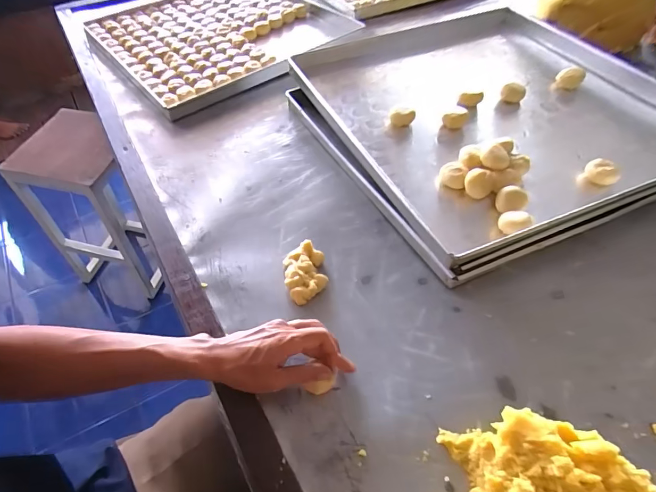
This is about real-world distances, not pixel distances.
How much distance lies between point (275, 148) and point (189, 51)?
39.6 cm

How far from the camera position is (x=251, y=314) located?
0.49m

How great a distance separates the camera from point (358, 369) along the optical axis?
446 mm

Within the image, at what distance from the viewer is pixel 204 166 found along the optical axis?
2.212ft

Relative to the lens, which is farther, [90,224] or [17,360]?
[90,224]

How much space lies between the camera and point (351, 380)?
0.44 m

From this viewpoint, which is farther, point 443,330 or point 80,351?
point 443,330

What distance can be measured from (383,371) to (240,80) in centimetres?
64.8

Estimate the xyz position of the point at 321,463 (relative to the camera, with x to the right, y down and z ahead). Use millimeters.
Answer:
(-7, 213, 374)

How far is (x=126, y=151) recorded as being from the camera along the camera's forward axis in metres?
0.69

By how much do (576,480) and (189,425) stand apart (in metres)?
0.44

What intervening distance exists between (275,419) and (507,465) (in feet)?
0.71

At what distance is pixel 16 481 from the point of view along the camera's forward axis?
30.3 centimetres

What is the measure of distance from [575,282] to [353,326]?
0.939ft

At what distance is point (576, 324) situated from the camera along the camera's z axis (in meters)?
0.50

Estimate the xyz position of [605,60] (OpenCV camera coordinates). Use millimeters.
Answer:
(485, -324, 813)

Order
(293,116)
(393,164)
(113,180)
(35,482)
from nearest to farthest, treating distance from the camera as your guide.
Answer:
(35,482), (393,164), (293,116), (113,180)

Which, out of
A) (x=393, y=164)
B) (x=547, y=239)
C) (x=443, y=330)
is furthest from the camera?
(x=393, y=164)

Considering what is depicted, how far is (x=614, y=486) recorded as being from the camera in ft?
1.08

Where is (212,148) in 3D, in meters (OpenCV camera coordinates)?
(-0.213, -0.175, 0.715)

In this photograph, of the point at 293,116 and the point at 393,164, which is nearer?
the point at 393,164

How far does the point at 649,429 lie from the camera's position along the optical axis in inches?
16.66

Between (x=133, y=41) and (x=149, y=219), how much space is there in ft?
2.02
